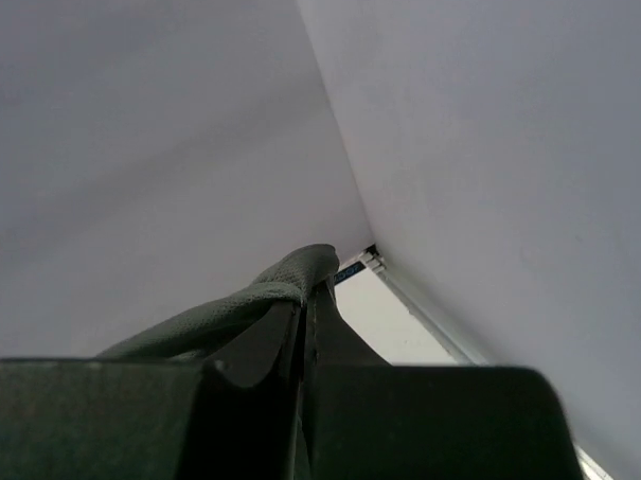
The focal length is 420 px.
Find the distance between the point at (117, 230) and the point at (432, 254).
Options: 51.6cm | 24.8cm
51.6cm
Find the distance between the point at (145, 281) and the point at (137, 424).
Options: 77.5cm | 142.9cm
77.5cm
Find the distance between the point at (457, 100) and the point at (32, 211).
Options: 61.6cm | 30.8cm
61.6cm
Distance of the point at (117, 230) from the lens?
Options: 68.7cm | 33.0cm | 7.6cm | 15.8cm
68.7cm
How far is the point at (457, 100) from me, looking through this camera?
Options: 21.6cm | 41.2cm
41.2cm
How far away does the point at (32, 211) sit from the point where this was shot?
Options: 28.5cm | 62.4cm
62.4cm
